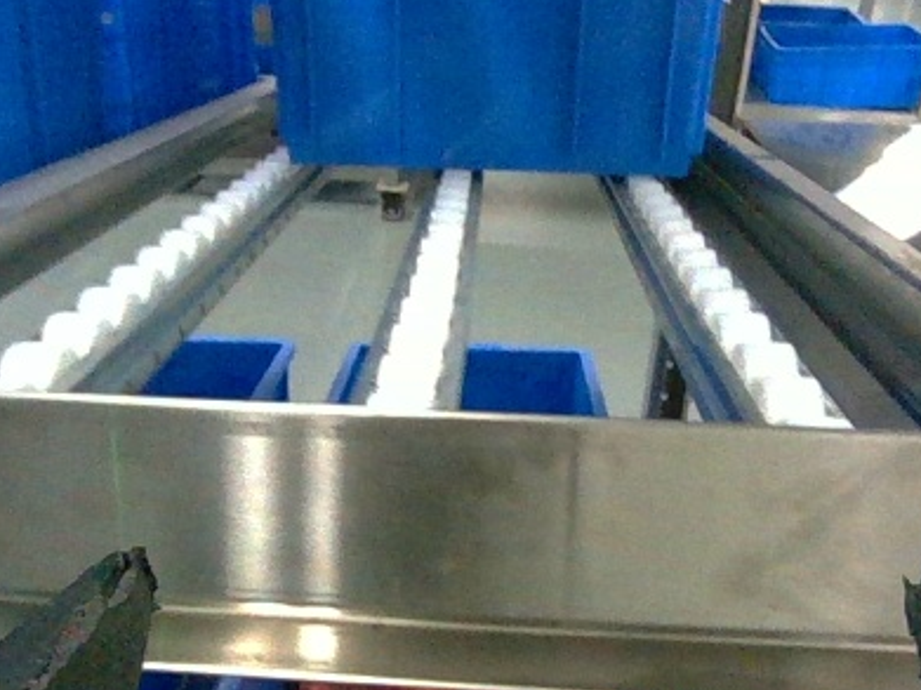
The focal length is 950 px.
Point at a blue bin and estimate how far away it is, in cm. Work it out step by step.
Position in the image: (432, 48)
Endpoints: (277, 49), (712, 56)
Span in pixels = √((712 − 277)² + (56 − 49)²) = 435 px
True span ≈ 32.3 cm
Distance = focal length × true span / span in pixels = 950 × 32.3 / 435 = 70.5 cm
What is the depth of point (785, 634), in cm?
28.2
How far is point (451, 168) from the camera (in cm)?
73.5
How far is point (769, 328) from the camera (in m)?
0.416
